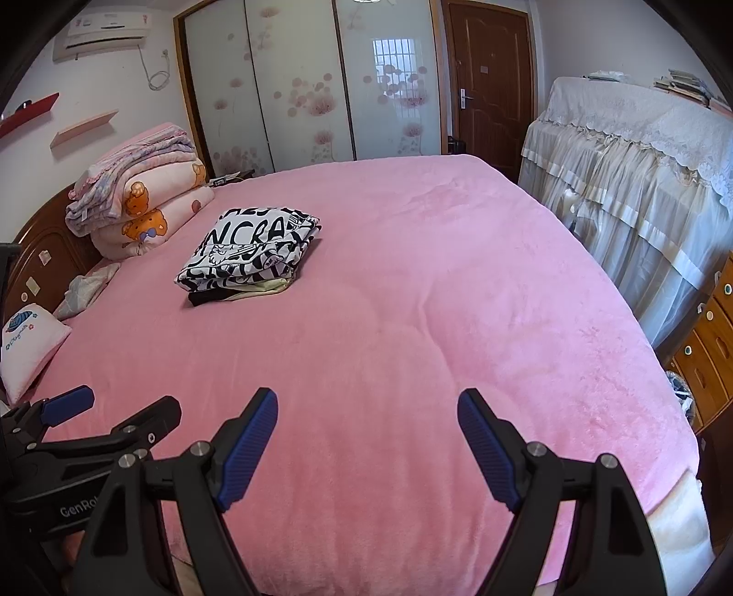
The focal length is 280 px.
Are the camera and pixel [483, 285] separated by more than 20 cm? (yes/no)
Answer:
Yes
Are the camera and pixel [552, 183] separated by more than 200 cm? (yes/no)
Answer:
No
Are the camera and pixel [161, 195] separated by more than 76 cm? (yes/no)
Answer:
Yes
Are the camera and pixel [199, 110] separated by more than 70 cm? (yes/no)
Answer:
Yes
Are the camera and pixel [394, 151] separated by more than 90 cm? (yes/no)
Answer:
Yes
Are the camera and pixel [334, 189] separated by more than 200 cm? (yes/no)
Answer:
No
